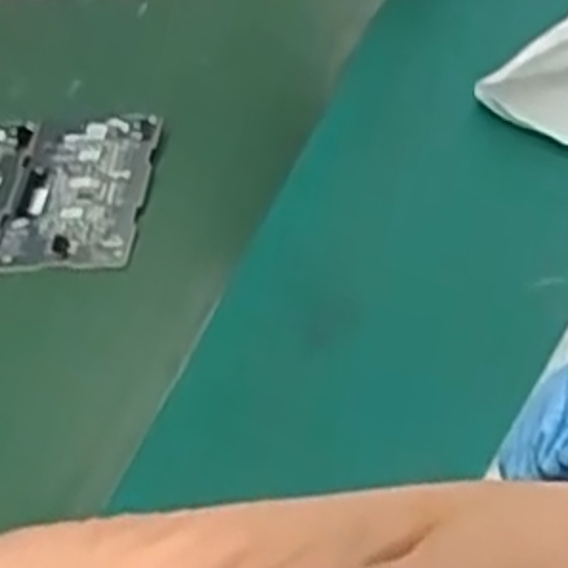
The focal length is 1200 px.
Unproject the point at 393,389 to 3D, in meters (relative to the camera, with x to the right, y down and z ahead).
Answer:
(0.043, 0.041, 0.473)

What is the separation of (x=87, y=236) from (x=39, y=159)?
64 millimetres

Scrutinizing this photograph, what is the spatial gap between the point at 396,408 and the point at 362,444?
20mm

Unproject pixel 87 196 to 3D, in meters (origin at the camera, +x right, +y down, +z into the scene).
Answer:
(-0.083, -0.037, 0.510)

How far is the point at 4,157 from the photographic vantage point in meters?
0.536

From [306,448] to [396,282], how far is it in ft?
0.243

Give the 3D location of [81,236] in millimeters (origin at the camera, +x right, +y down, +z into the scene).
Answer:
(-82, -19, 489)

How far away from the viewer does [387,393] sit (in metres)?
0.473

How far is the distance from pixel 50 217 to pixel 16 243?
0.067ft

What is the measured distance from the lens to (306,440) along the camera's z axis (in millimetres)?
476

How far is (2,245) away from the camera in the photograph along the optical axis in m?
0.489

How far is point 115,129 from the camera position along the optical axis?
21.23 inches

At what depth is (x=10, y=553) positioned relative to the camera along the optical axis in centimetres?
10.1

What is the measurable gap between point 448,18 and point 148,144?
0.152m

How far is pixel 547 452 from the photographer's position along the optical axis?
0.579 ft

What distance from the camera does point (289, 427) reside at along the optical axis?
47.6 cm

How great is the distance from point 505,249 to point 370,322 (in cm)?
6.1

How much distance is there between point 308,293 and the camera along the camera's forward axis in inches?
18.75
